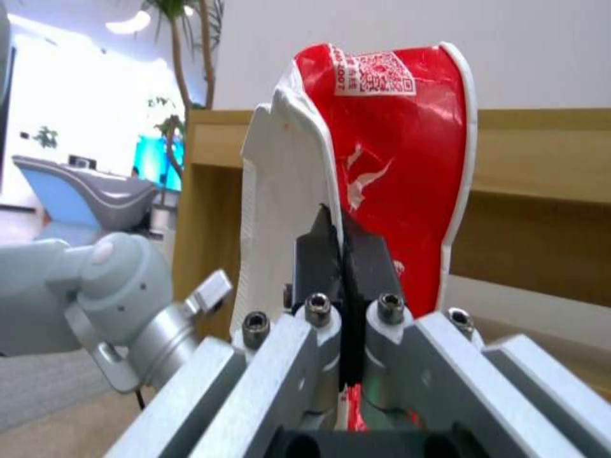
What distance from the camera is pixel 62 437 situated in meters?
0.993

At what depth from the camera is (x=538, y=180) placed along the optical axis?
0.418m

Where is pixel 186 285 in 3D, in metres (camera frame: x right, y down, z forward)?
(-0.299, 0.109, 0.763)

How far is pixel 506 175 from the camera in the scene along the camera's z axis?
0.432m

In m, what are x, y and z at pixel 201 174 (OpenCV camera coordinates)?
(-0.265, -0.098, 0.775)

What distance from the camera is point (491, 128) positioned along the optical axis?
44.0 centimetres

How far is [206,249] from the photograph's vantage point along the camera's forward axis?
81.0 centimetres

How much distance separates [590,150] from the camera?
394 millimetres

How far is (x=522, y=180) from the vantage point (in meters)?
0.425

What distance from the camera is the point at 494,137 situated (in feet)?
1.438

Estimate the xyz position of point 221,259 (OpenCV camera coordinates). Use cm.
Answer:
(-23.9, 6.8, 86.4)

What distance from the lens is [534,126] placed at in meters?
0.419

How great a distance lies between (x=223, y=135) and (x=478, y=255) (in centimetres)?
61.5
